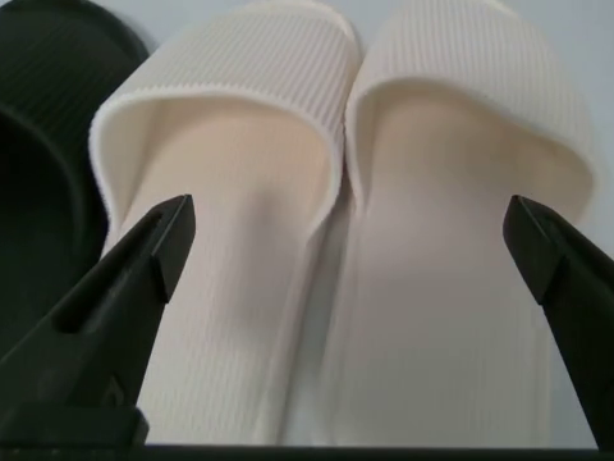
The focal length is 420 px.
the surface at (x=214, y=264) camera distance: 17.2 centimetres.
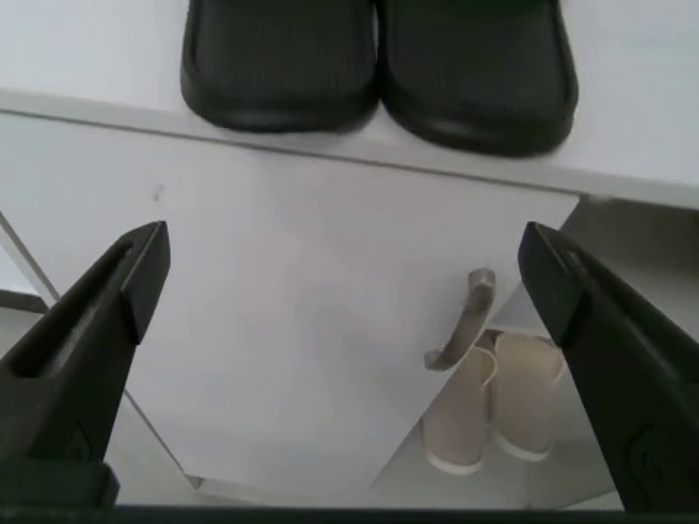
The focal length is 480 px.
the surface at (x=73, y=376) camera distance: 7.2 centimetres.
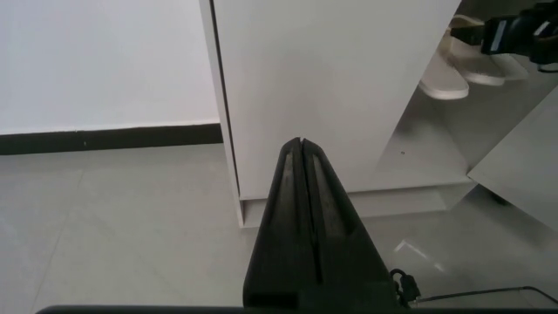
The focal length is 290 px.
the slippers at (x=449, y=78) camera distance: 29.5 centimetres.
